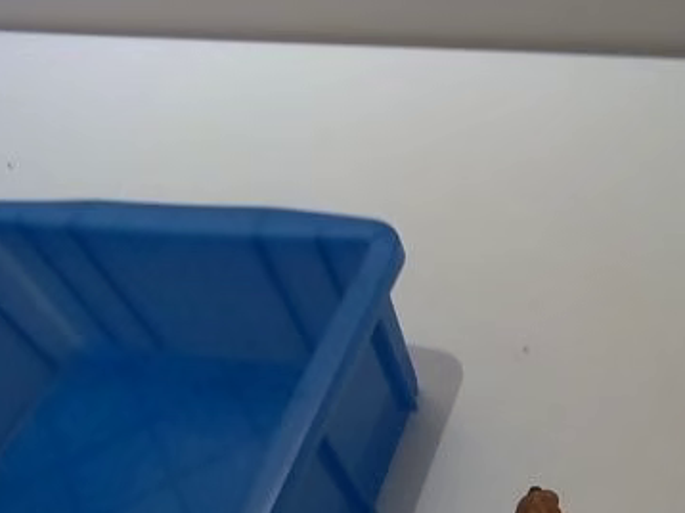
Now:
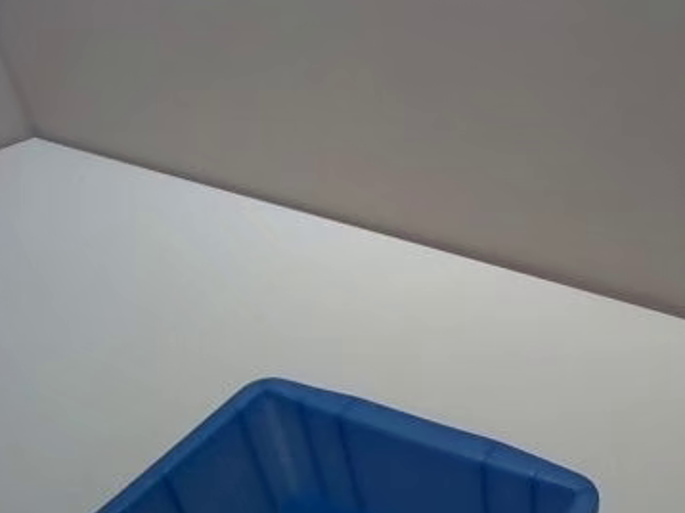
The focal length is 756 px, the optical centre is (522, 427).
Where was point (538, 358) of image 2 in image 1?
[347, 134]
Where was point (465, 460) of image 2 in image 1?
[234, 239]
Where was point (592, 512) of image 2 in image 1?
[392, 258]
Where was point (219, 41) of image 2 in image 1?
out of view
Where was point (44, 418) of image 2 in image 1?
out of view
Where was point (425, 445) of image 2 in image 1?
[181, 233]
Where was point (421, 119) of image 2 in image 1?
out of view
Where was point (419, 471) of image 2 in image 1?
[192, 272]
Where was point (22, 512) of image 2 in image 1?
out of view
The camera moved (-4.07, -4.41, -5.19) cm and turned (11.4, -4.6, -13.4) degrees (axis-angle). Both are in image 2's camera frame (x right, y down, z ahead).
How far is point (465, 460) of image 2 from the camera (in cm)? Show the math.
Match in image 1: (234, 239)
Lens distortion: small
Corrected for the turn = (234, 239) rotated by (-11.4, 4.6, 13.4) degrees = (341, 344)
Shift in x = 341 − 465 = -124 px
Pixels from centre = 341 − 522 = -181 px
Depth = (focal length × move right − pixels from centre × move ahead) ÷ shift = (756 × (-4.07) − (-181) × (-5.19)) ÷ (-124) = (-3076.92 − 939.39) ÷ (-124) = -4016.31 ÷ (-124) = 32.4 cm
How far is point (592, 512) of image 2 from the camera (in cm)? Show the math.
Match in image 1: (392, 258)
Lens distortion: small
Corrected for the turn = (392, 258) rotated by (-11.4, 4.6, 13.4) degrees = (480, 393)
Shift in y = 393 − 512 = -119 px
Pixels from centre = 393 − 427 = -34 px
Depth = (focal length × move down − pixels from centre × move ahead) ÷ shift = (756 × (-4.41) − (-34) × (-5.19)) ÷ (-119) = (-3333.96 − 176.46) ÷ (-119) = -3510.42 ÷ (-119) = 29.5 cm
